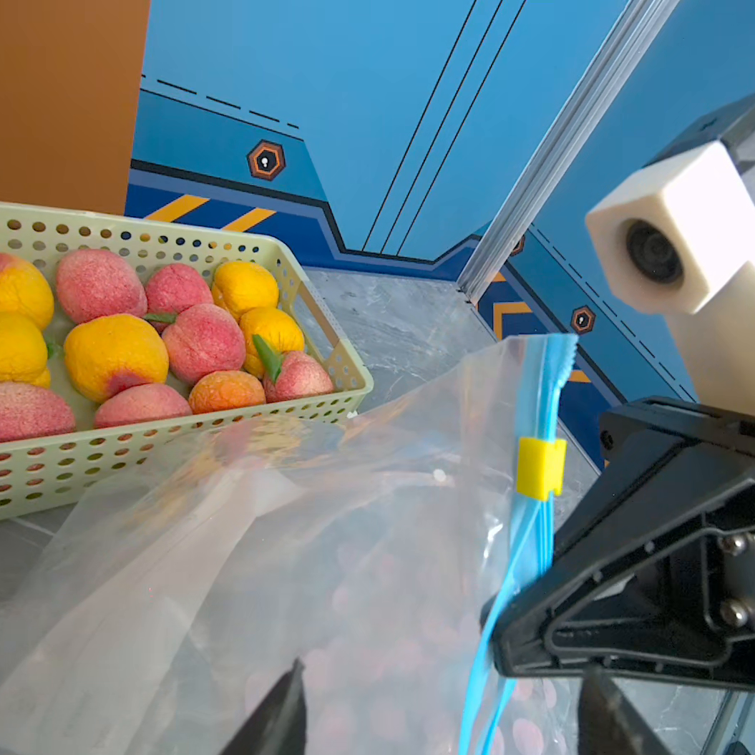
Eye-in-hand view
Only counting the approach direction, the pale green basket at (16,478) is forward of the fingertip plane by 17.6 centimeters.
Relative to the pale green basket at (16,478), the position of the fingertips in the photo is lower.
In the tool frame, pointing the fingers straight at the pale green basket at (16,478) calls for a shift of 25.3 centimeters left and 6.8 centimeters down.
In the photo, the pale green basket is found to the left of the gripper.
